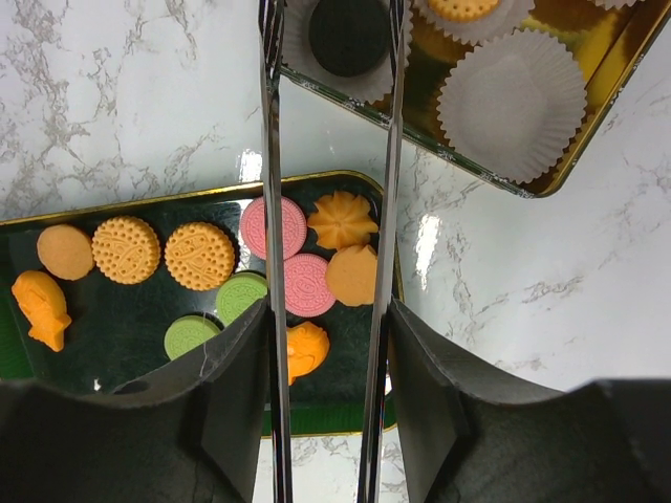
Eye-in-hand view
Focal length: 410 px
Suppose the cookies seen at [199, 255] gets towed away from the black cookie seen at [346, 37]. Which side of the cookies seen at [199, 255] is at the back, right or left?
right
Moving the cookies seen at [199, 255] away from the photo's centre by pushing: which side is the pusher on, left or right?
right
